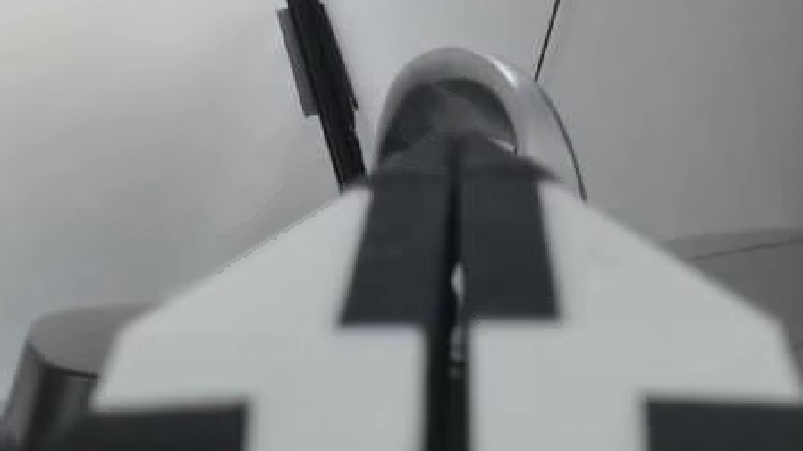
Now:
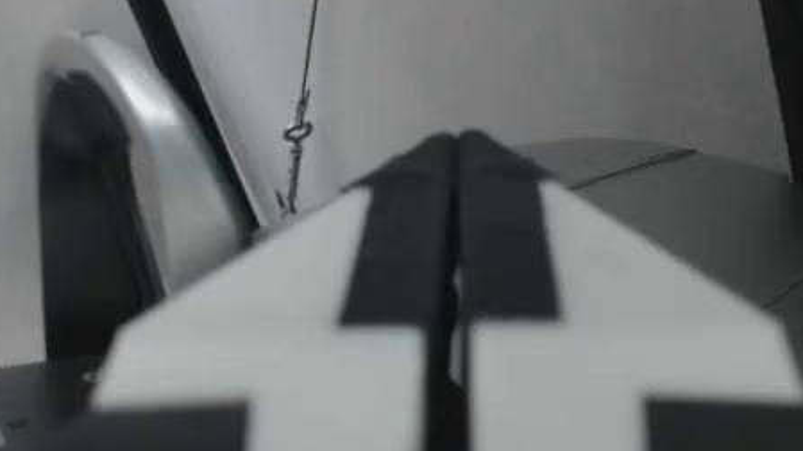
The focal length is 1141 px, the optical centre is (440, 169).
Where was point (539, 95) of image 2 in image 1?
[713, 223]
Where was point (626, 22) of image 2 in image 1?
[796, 148]
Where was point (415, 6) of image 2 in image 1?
[606, 152]
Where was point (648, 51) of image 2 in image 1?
out of view
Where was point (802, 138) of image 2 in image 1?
out of view
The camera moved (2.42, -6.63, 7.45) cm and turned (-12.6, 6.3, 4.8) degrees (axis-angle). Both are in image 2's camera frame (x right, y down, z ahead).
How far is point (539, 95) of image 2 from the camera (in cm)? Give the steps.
Match in image 1: (713, 223)
Lens distortion: small
Corrected for the turn = (713, 223) rotated by (12.6, -6.3, -4.8) degrees = (579, -46)
Shift in y = -46 - 95 = -141 px
Pixels from centre = -46 - 169 = -215 px
Depth = (focal length * move down - pixels from centre * move ahead) / shift = (1141 * (-6.63) - (-215) * 7.45) / (-141) = (-7564.83 - (-1601.75)) / (-141) = -5963.08 / (-141) = 42.3 cm
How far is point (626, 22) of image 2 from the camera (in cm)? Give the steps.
Match in image 1: (796, 148)
Lens distortion: small
Corrected for the turn = (796, 148) rotated by (12.6, -6.3, -4.8) degrees = (657, -129)
Shift in y = -129 - 22 = -151 px
Pixels from centre = -129 - 169 = -298 px
Depth = (focal length * move down - pixels from centre * move ahead) / shift = (1141 * (-6.63) - (-298) * 7.45) / (-151) = (-7564.83 - (-2220.1)) / (-151) = -5344.73 / (-151) = 35.4 cm
